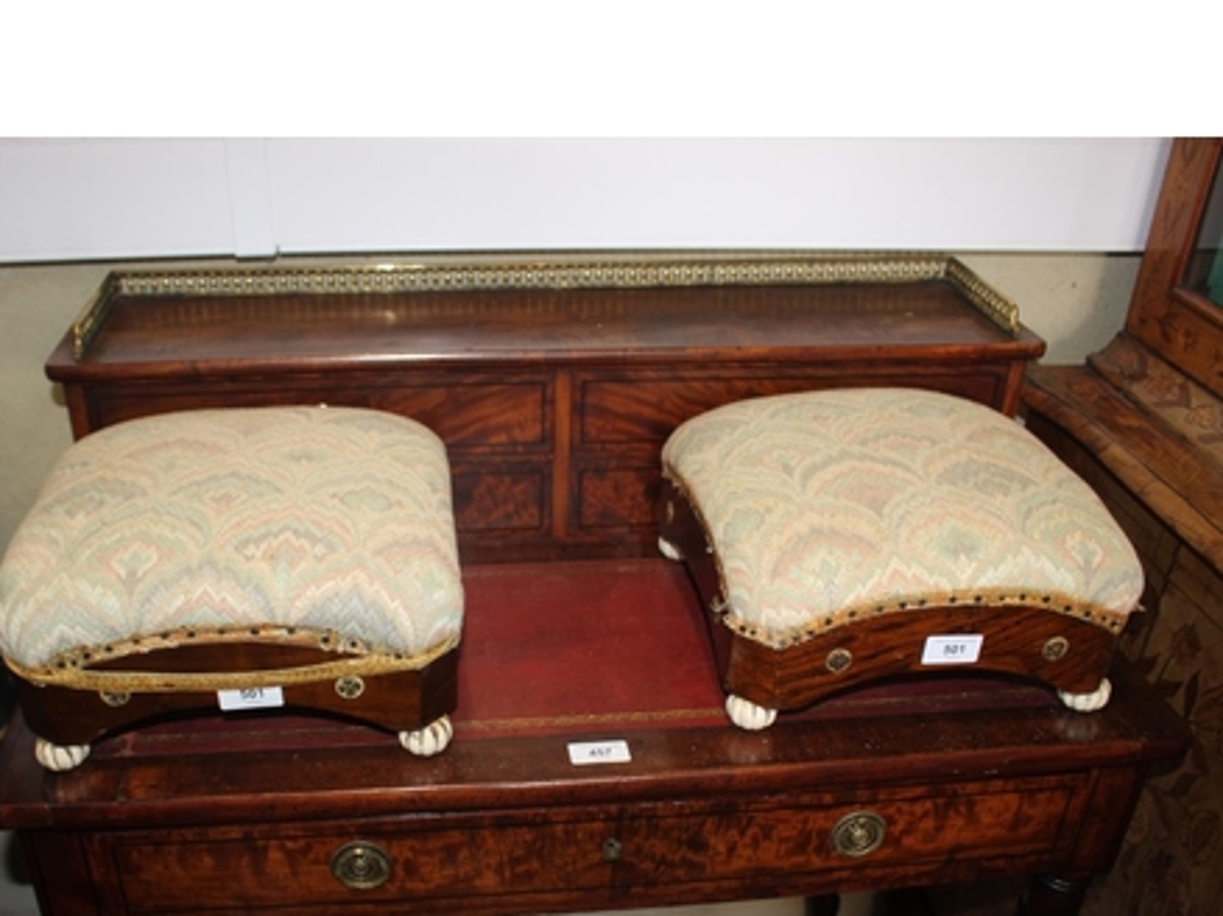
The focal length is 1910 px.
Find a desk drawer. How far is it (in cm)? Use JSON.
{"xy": [573, 855], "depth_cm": 149.2}
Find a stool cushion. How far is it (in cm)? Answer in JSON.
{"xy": [892, 512], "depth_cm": 143.2}
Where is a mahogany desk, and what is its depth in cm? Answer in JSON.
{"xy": [576, 819], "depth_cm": 147.4}
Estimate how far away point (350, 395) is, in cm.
161.9
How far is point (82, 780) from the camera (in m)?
1.43
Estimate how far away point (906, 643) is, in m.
1.43
